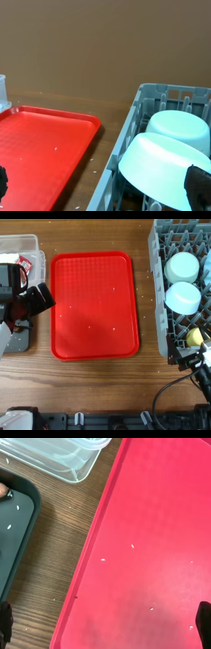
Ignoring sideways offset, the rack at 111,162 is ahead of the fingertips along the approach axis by 4.7 inches.
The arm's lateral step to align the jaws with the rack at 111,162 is 0.8 inches right.
